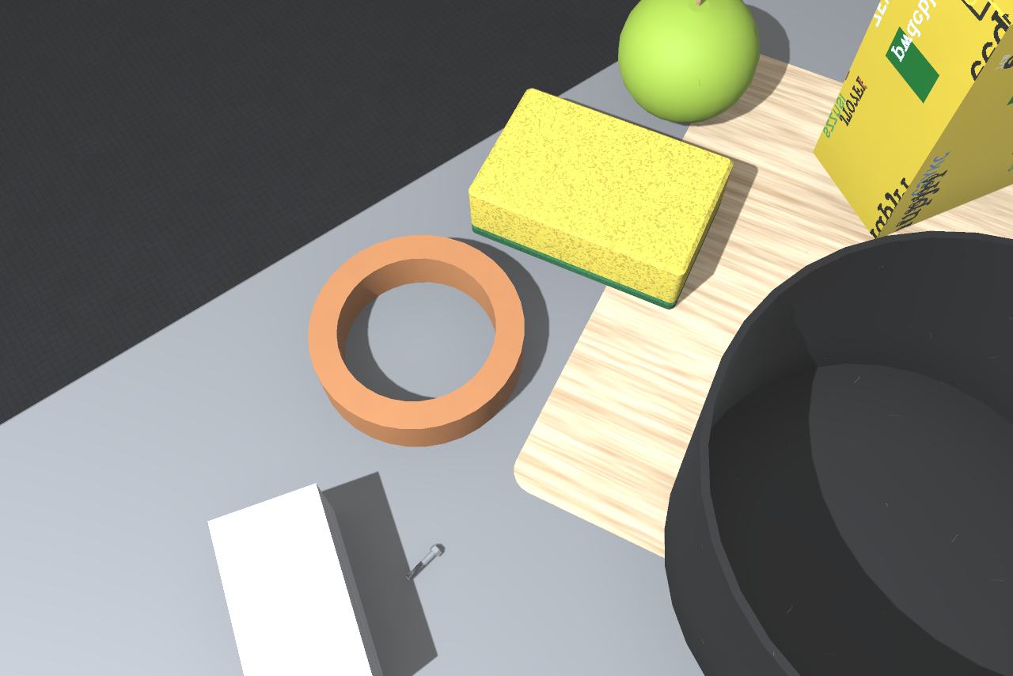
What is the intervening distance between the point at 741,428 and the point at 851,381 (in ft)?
0.20

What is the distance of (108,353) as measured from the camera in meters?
1.43

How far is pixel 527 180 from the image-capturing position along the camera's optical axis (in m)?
0.47

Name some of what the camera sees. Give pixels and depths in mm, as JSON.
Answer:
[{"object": "bolt", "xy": [424, 561], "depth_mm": 426}]

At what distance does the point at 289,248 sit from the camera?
1501 mm

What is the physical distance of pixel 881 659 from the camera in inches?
15.89

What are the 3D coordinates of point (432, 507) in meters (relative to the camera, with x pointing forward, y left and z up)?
(0.440, 0.034, -0.078)

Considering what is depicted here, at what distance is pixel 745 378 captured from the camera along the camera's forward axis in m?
0.43

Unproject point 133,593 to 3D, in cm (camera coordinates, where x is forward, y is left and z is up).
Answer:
(42.5, 16.7, -11.4)

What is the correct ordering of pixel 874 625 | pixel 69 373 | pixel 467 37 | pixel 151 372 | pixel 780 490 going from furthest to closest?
pixel 467 37
pixel 69 373
pixel 151 372
pixel 780 490
pixel 874 625

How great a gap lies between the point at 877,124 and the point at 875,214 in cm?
5.0

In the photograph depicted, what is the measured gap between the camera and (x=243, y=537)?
392mm

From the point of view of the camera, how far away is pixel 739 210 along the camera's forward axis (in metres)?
0.51

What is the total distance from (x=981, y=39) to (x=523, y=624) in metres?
0.30

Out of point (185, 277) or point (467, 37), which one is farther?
point (467, 37)

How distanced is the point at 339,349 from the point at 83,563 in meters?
0.15

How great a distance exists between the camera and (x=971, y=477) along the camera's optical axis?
0.44 meters

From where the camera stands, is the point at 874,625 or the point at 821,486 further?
the point at 821,486
